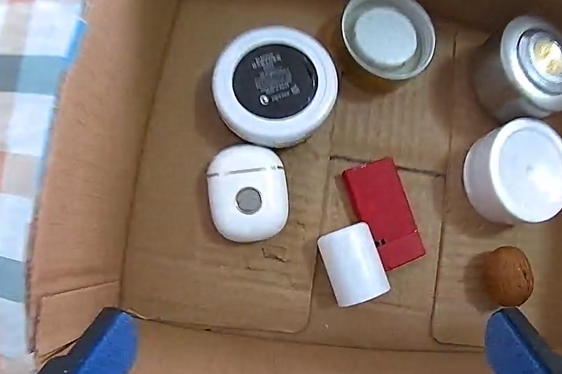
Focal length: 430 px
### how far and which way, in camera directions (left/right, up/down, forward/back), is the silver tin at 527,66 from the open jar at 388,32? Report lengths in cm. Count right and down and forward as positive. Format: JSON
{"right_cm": 8.0, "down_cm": 2.5, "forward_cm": -2.9}

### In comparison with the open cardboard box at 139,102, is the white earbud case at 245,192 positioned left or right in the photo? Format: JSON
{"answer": "right"}

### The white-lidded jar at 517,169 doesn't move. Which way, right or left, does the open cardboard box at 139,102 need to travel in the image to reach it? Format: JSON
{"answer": "right"}

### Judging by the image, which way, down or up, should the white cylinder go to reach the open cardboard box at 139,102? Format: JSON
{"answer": "up"}

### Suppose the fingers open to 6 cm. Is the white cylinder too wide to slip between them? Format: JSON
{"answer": false}

